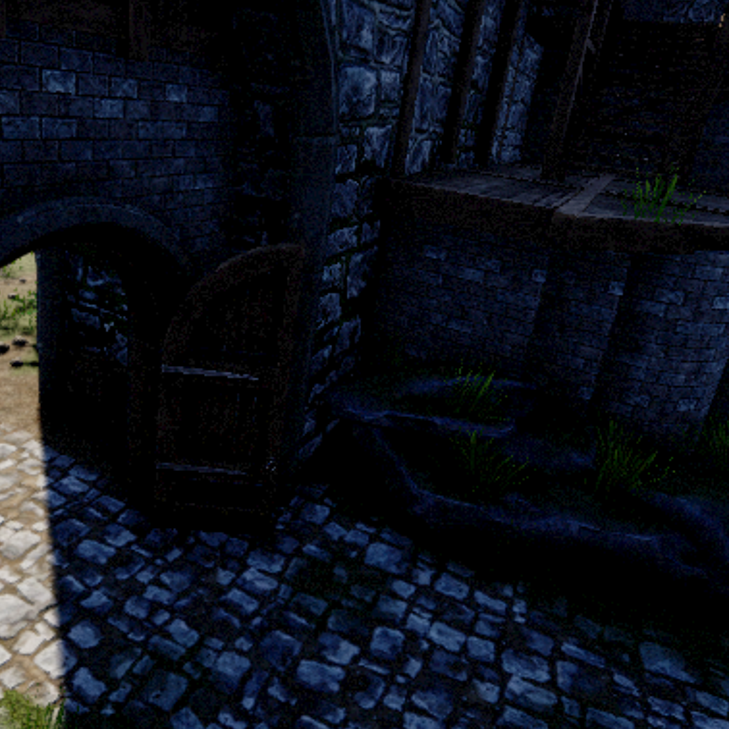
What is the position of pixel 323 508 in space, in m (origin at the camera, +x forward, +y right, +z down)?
(7.91, -0.56, 1.75)

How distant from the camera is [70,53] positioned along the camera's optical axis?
4.29 metres

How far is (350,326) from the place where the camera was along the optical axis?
878 cm

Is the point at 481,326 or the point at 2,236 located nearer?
the point at 2,236

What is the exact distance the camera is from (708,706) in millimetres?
5859

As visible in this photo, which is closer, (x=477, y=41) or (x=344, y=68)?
(x=344, y=68)

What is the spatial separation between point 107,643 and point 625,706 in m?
4.57

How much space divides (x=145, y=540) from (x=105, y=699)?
194 cm

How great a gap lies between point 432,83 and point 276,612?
7.36 meters

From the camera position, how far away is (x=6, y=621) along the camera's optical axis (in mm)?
5694

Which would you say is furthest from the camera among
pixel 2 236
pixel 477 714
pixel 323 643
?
pixel 323 643

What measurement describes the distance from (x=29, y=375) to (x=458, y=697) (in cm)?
813

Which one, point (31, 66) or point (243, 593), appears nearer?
point (31, 66)

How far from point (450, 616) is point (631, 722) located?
1.69m

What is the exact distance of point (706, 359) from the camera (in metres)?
8.90

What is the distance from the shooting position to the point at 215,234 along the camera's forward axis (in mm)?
6725

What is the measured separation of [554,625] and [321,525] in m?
2.69

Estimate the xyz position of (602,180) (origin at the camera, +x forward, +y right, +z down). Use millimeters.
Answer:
(13228, 4930, -3950)

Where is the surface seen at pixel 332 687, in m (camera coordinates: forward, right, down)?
(5.73, -0.32, 2.81)

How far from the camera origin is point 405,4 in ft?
24.0

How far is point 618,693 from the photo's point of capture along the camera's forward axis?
590 cm

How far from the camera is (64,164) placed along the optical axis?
15.0 ft

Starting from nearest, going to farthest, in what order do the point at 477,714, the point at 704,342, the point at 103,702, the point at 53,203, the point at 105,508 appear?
the point at 53,203
the point at 103,702
the point at 477,714
the point at 105,508
the point at 704,342
